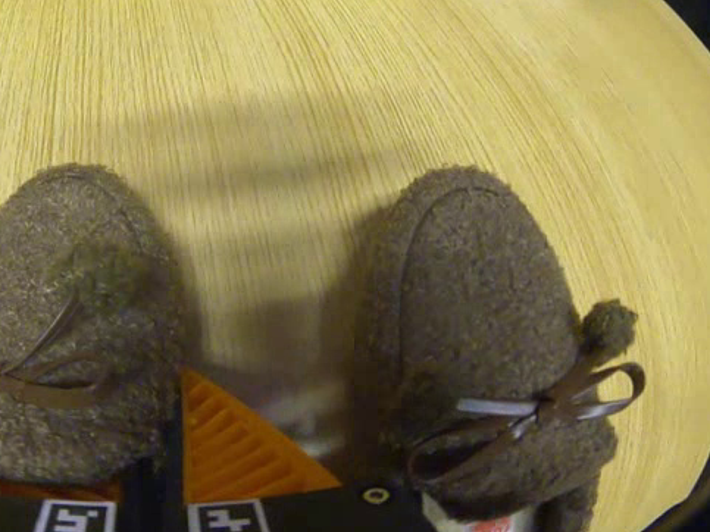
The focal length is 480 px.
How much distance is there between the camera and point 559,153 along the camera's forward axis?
0.846 ft

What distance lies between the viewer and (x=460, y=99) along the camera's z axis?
0.254 meters

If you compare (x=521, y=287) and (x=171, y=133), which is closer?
(x=521, y=287)

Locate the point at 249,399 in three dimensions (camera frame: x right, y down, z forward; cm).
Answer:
(-3.7, 6.1, 18.2)

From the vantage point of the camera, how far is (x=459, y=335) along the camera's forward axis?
0.137m

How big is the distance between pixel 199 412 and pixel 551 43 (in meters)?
0.333

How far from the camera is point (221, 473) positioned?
9.8 centimetres

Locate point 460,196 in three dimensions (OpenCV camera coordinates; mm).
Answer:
(37, -25, 161)

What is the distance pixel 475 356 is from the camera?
134 mm

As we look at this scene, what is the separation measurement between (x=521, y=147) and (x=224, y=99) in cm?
16.5

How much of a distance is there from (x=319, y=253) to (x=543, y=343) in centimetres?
10.9

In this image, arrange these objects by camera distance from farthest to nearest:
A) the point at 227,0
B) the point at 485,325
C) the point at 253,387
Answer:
the point at 227,0 > the point at 253,387 > the point at 485,325

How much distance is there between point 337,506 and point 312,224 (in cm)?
15.1

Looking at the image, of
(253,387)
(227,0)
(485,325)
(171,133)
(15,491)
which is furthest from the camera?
(227,0)

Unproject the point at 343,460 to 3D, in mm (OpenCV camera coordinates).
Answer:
(3, 89, 182)

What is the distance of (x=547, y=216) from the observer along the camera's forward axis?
0.242m

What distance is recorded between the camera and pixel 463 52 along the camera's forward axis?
26.8 cm

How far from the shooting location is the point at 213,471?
9.8cm

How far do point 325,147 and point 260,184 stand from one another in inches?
1.52

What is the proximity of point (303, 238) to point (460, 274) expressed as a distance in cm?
8.6

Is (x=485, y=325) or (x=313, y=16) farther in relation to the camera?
(x=313, y=16)

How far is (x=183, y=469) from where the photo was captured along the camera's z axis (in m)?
0.095

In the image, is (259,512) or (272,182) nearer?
(259,512)
